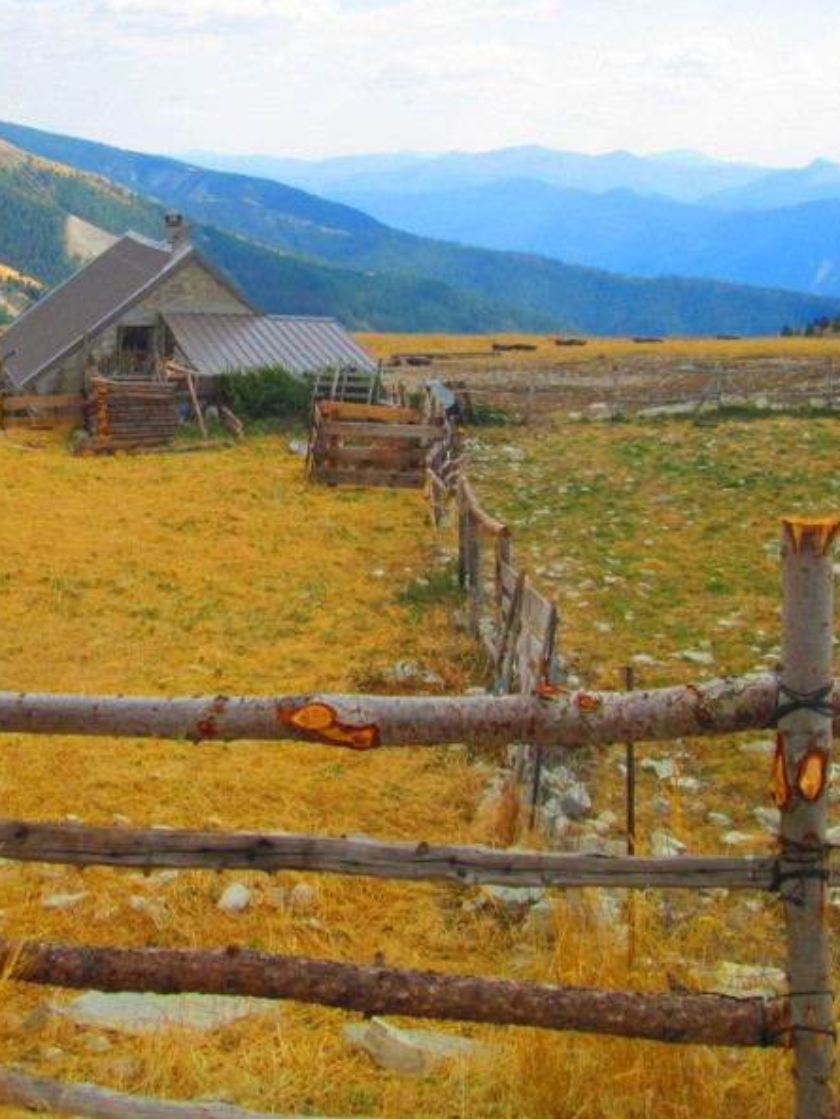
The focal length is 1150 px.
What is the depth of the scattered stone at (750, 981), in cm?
424.2
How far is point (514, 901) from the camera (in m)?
5.715
